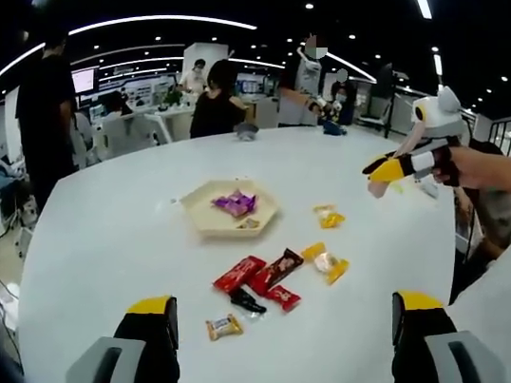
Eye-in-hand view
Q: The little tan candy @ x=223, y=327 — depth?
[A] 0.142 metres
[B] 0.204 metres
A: [B] 0.204 metres
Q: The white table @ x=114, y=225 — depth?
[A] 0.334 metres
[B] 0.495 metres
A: [A] 0.334 metres
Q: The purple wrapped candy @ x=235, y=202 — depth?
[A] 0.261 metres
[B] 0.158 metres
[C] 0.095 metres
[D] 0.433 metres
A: [D] 0.433 metres
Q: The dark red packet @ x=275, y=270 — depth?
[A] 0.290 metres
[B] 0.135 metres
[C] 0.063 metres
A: [A] 0.290 metres
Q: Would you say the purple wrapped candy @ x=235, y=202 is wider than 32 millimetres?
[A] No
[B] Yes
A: [B] Yes
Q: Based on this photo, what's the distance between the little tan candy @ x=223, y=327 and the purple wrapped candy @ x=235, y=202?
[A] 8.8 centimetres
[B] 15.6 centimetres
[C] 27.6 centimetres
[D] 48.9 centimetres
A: [C] 27.6 centimetres
